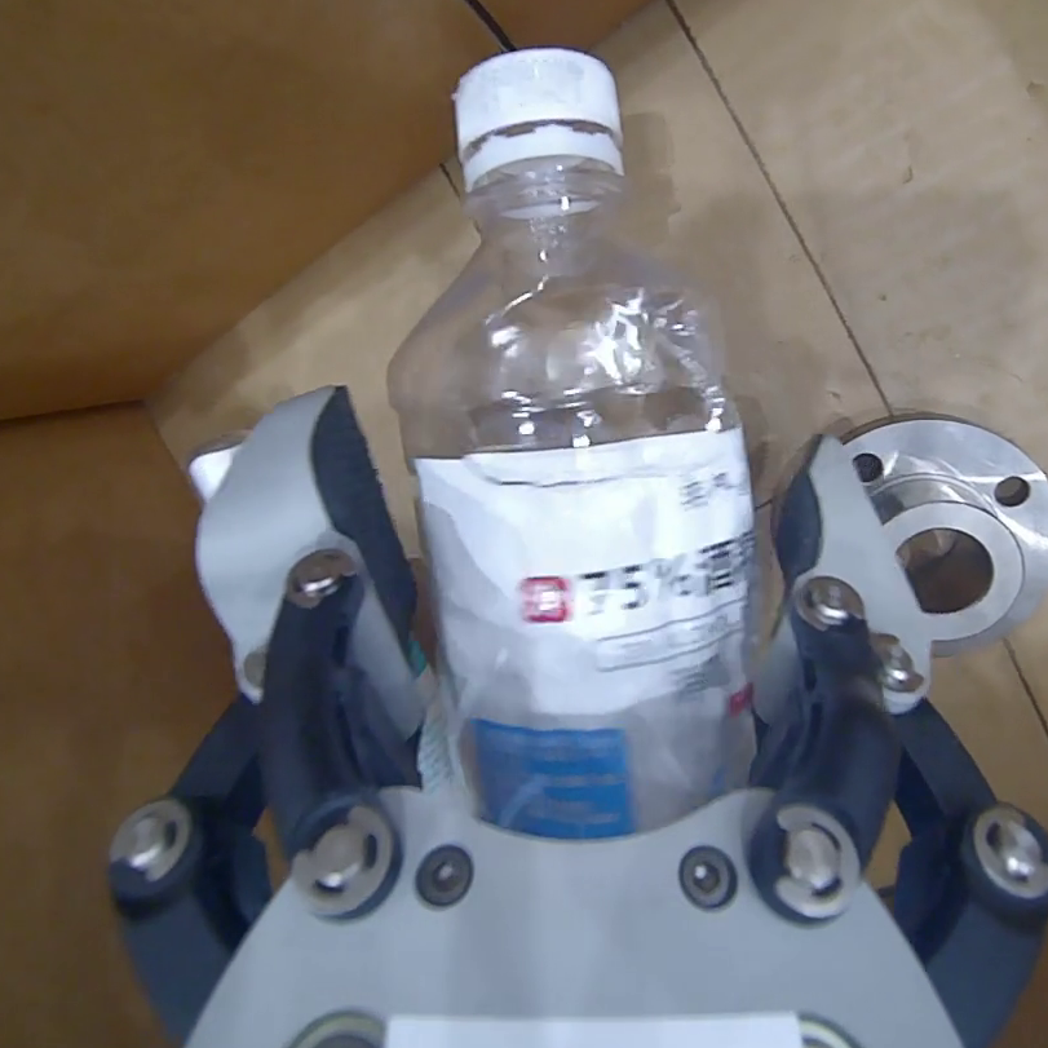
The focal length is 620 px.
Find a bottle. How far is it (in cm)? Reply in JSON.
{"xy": [567, 418], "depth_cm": 10.3}
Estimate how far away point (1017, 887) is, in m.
0.065
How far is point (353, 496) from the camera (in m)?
0.104
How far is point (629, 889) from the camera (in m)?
0.057
